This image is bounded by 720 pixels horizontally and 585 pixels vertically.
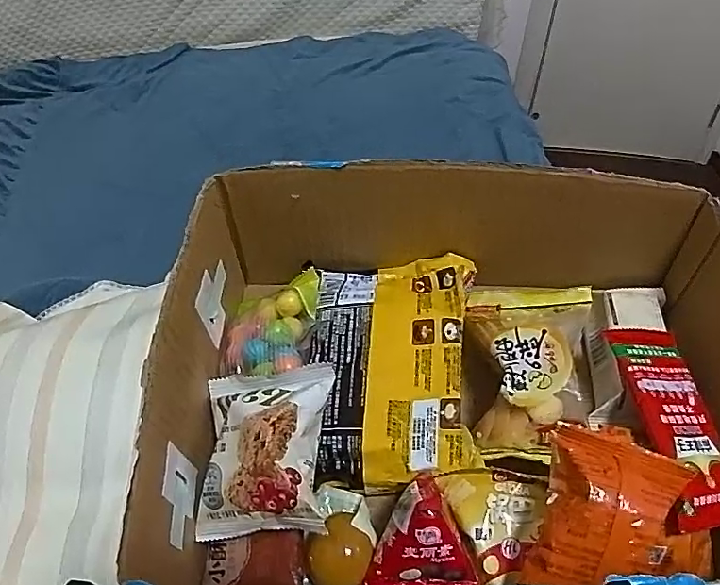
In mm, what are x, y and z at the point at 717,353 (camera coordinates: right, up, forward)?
(220, -27, 309)

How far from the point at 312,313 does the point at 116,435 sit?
0.141 metres

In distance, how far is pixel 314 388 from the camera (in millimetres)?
283

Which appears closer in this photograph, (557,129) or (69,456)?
(69,456)

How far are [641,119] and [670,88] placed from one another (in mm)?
168

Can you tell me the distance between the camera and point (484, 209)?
0.352m

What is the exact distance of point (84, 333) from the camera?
36.3 centimetres

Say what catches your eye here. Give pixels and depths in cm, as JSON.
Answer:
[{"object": "white cookie pack", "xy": [259, 455], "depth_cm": 25.7}, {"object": "red triangular pack", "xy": [424, 549], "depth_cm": 23.8}, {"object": "blue sheet", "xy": [192, 143], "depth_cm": 105.0}, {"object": "orange bag", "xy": [608, 521], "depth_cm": 22.3}, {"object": "yellow pack", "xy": [419, 360], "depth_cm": 30.9}]

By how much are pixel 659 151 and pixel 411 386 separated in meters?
2.078

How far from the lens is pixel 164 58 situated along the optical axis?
1267mm

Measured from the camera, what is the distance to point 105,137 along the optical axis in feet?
3.515

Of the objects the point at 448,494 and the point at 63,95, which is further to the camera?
the point at 63,95

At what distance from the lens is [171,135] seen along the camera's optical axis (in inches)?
42.05

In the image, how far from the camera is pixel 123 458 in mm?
316

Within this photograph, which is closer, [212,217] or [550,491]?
[550,491]

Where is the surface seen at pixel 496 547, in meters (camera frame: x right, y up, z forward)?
(0.064, -0.114, 0.242)

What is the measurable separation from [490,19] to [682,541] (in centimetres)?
150.7

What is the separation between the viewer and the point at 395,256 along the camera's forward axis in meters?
0.382
